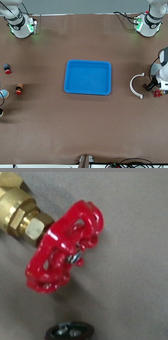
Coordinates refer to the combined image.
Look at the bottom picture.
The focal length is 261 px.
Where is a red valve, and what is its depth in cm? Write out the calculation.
Location: (64, 252)
Endpoints: (35, 290), (93, 205)
Apparent span = √((93 − 35)² + (290 − 205)²) = 103 px
True span ≈ 4.9 cm
Distance from the camera = focal length × true span ÷ apparent span = 261 × 4.9 ÷ 103 = 12.4 cm
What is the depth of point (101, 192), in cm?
15.1
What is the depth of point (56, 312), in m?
0.167
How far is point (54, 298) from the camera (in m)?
0.165
